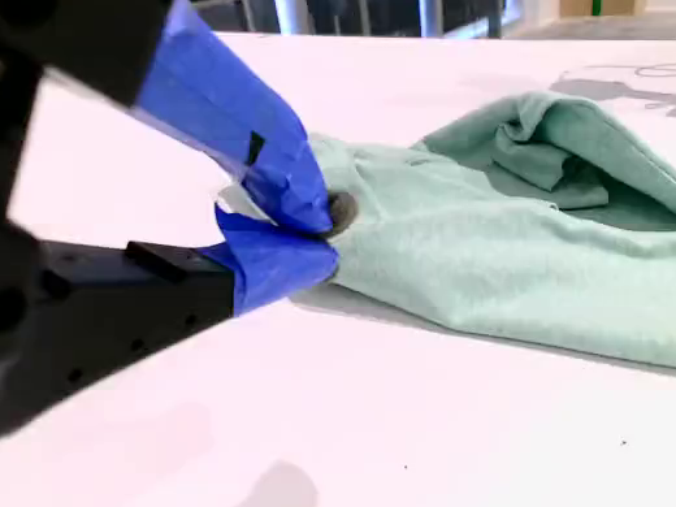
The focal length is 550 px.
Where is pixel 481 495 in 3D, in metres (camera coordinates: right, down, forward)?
(0.035, 0.064, 0.133)

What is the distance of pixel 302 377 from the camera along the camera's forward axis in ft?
0.593

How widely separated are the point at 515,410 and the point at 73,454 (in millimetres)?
124

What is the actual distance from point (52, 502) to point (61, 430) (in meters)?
0.028

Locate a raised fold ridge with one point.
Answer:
(559, 129)

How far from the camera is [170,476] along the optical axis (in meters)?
0.154

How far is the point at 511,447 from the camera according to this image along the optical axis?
0.471 ft

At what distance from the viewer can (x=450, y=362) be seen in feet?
0.581

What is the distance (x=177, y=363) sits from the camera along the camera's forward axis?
7.75 inches

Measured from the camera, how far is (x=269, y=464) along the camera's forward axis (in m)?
0.151

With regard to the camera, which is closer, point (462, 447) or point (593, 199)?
point (462, 447)

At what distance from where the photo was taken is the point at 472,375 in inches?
6.69

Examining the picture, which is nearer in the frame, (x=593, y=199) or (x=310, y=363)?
(x=310, y=363)

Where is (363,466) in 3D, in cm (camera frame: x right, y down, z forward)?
(0.7, 6.1, 14.6)

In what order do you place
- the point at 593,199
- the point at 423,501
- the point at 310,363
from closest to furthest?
the point at 423,501
the point at 310,363
the point at 593,199

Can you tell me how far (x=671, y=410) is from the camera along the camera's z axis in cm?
14.7

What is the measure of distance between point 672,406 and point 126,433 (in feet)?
0.505
